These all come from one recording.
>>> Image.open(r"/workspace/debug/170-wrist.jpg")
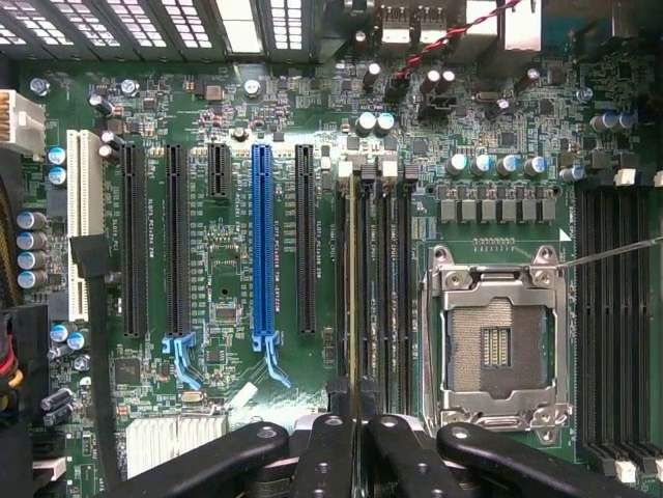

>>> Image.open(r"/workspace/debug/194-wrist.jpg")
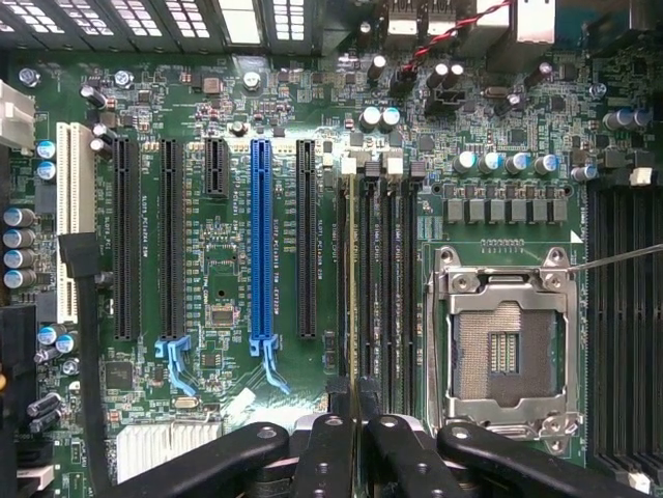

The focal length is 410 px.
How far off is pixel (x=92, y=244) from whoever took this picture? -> 17.3 cm
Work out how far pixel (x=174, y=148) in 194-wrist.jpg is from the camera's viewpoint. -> 18.5 cm
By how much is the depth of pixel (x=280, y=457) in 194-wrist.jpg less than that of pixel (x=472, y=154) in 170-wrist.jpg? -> 11.7 cm
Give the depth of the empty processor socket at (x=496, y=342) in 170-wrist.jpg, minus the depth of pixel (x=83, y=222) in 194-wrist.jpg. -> 3.0 cm
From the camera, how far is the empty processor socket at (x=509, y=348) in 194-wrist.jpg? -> 19.9 cm
